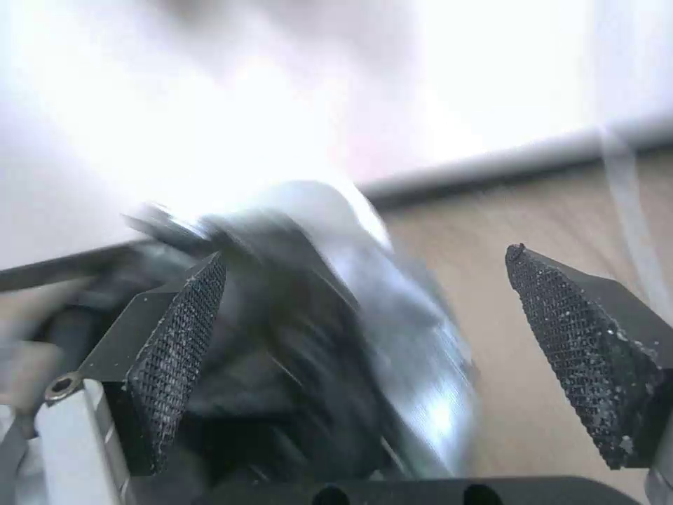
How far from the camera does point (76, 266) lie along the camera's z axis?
0.789 meters

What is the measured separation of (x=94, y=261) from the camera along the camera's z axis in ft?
2.584
